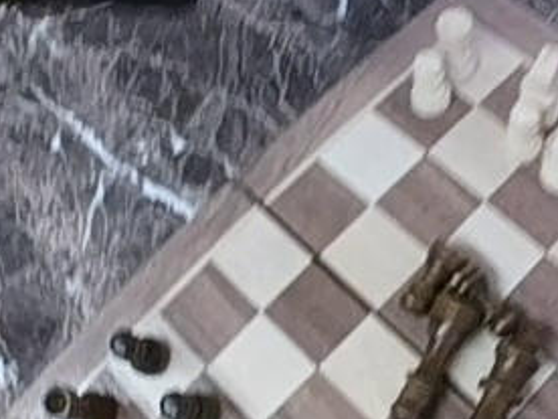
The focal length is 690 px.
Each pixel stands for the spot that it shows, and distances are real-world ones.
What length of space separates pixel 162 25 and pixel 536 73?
8.29 inches

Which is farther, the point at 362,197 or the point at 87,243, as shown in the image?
the point at 87,243

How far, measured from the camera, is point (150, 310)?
0.881ft

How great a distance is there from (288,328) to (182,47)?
173mm

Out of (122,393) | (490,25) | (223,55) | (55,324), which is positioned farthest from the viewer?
(223,55)

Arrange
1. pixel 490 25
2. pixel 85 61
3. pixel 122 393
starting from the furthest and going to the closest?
1. pixel 85 61
2. pixel 490 25
3. pixel 122 393

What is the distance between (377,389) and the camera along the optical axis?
0.234 m

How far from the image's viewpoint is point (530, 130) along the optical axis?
0.777 feet

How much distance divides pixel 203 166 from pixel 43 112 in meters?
0.108

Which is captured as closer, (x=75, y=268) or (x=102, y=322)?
(x=102, y=322)

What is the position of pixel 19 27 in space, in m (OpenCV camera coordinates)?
(-0.160, -0.112, 0.399)

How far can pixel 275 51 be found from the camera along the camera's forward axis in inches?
13.31

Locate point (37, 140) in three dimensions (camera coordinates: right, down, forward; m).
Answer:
(-0.129, -0.038, 0.355)

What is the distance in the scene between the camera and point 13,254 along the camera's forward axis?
330 millimetres

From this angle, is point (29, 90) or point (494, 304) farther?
point (29, 90)

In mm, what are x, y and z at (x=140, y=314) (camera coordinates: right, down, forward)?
(-55, 41, 269)

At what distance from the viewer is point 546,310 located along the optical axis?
23.0 cm

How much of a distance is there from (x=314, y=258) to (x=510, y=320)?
0.254ft

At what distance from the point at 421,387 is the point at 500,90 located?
0.127 m

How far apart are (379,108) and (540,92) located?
2.69 inches

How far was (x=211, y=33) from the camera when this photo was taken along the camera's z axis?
354 mm

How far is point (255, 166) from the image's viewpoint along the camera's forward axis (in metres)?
0.282

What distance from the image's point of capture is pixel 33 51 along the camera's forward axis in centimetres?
38.6
